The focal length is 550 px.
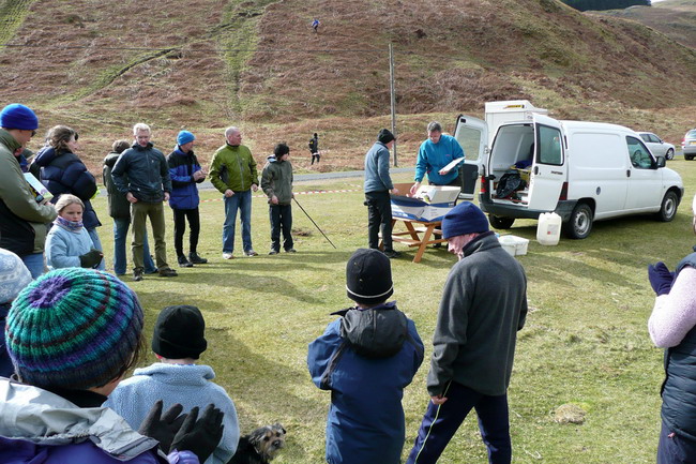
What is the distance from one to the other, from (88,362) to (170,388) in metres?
0.89

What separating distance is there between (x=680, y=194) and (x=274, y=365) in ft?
32.9

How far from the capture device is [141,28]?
59.7 meters

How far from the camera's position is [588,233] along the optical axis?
31.9 ft

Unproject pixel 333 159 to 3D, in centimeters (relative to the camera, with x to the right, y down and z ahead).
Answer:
(-77, -389, 2933)

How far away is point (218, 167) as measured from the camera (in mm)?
8617

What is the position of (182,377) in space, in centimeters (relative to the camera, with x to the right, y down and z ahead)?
(-64, 56, 212)

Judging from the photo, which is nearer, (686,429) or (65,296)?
(65,296)

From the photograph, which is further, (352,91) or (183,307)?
(352,91)

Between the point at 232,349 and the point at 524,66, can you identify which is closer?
the point at 232,349

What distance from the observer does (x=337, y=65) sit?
172 ft

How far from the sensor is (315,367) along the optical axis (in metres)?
2.71

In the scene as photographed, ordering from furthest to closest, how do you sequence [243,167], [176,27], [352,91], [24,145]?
[176,27] → [352,91] → [243,167] → [24,145]

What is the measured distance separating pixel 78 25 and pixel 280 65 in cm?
2348

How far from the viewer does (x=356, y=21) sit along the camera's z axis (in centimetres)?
6075

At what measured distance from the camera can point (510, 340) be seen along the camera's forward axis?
120 inches

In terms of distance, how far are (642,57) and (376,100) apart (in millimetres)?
38524

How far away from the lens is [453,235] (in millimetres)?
3111

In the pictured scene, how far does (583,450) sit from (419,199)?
16.3 feet

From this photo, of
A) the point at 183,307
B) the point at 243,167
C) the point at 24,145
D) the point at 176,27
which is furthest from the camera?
the point at 176,27

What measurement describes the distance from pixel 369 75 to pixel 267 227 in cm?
4256

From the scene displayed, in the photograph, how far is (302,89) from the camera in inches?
1898

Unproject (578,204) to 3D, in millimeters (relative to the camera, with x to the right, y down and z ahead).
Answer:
(4005, -483, 9531)
